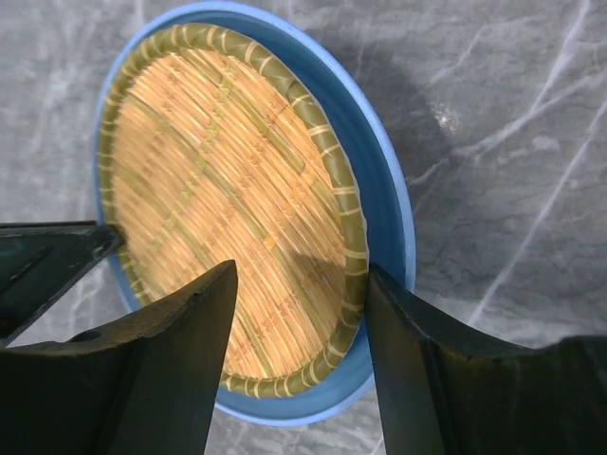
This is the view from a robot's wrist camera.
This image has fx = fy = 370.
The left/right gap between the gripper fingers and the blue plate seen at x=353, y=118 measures 0.020 metres to the right.
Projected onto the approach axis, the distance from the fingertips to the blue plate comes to 0.033 metres.
